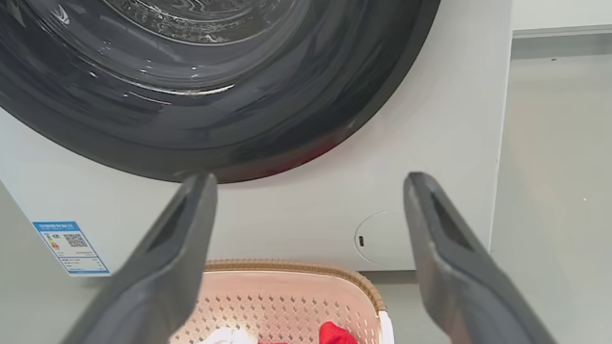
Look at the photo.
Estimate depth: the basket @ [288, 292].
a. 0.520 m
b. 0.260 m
a
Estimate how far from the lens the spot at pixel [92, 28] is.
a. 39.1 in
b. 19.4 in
b
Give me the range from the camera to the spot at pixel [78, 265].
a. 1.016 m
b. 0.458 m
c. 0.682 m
c
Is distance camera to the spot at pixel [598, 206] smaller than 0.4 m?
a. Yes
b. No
b
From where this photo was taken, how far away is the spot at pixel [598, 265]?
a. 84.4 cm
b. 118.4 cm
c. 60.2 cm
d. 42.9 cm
c
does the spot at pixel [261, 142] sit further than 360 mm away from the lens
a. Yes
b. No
a
